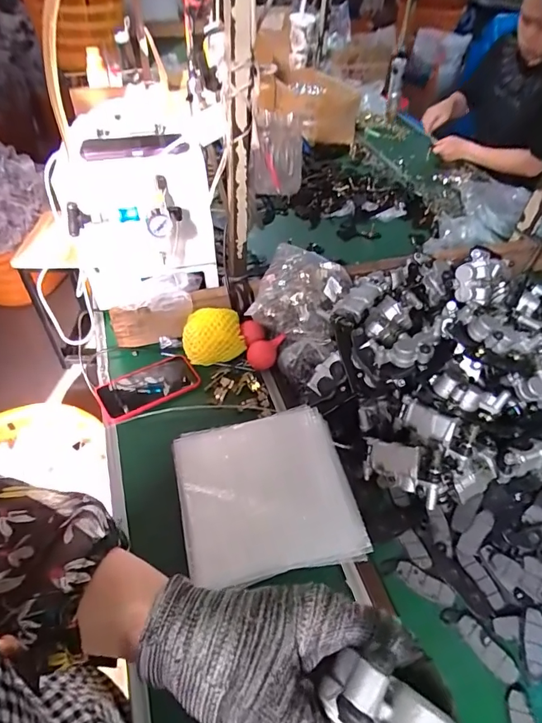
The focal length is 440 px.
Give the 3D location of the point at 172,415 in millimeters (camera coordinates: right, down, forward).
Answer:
(-156, 86, 697)

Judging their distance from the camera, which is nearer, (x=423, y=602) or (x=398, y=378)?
(x=423, y=602)

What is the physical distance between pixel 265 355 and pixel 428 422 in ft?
0.98

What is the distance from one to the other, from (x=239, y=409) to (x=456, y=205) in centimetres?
89.5

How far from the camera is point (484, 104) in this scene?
1.48 m

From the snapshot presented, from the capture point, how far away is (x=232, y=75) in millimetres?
570

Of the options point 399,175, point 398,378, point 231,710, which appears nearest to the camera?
point 231,710

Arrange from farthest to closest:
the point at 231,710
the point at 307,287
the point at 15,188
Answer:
the point at 15,188, the point at 307,287, the point at 231,710

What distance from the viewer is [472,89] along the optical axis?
1474 millimetres

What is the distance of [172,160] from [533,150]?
1144mm

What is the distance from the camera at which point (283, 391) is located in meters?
0.74

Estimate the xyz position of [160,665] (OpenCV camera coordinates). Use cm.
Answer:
(-5.2, 14.2, 20.6)

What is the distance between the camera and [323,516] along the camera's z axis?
544 millimetres

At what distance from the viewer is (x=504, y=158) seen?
136.1cm

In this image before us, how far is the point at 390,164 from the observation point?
1403 mm

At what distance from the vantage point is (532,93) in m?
1.29

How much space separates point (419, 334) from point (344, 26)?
174.7 centimetres

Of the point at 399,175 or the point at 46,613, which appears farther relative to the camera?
the point at 399,175

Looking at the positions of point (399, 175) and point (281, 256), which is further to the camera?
point (399, 175)

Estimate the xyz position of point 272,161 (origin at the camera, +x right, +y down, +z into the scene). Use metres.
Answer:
(0.002, -0.296, 0.654)

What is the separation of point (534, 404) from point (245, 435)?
0.42 meters

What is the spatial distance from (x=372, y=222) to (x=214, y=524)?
2.849 ft

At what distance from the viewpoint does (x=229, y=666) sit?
0.648 ft
